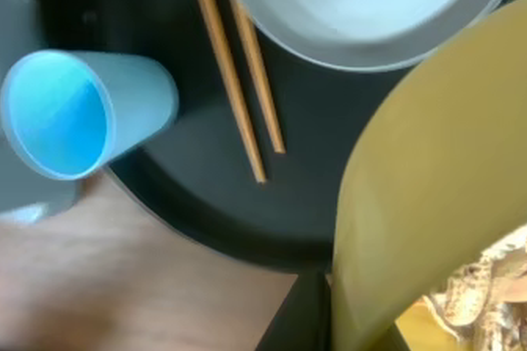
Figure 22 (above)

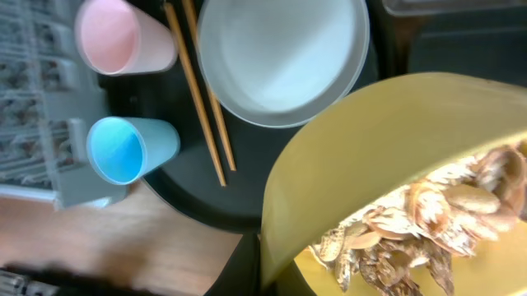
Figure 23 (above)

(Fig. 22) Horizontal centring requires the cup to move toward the right.
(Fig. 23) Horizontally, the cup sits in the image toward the left.
